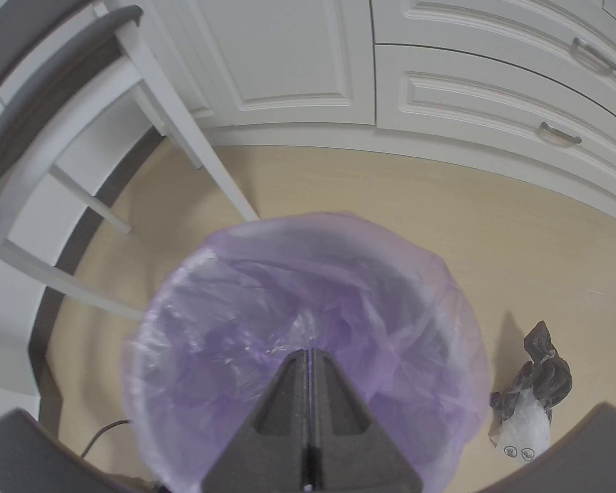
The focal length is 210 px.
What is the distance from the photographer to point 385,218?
41.2cm

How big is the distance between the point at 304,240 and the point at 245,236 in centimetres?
4.4

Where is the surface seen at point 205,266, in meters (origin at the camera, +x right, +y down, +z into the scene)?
(-0.081, 0.016, 0.158)

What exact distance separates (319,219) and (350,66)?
1.255 ft

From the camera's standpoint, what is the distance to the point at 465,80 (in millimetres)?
262

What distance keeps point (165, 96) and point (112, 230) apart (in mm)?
719

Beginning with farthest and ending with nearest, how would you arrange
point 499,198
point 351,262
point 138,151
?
point 138,151, point 499,198, point 351,262

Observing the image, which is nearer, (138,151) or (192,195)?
(192,195)

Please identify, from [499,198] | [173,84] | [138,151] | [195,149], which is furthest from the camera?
[138,151]

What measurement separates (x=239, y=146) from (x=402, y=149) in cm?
50.1

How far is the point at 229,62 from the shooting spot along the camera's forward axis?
37.4 cm

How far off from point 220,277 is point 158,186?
74.3 centimetres

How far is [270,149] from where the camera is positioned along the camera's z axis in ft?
1.965

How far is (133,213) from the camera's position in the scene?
0.630 m

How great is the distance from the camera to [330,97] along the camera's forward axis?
1.316 feet

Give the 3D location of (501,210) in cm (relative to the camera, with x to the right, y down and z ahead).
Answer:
(42.2, -7.6, 36.1)

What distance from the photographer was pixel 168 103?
0.210 m

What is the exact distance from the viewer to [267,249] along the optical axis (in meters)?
0.151

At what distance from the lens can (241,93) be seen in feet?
1.472

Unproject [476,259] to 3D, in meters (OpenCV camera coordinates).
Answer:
(0.313, 0.026, 0.333)

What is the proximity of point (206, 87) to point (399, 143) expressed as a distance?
522mm

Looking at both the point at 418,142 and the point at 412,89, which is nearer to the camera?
the point at 412,89

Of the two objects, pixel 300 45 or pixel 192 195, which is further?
pixel 192 195
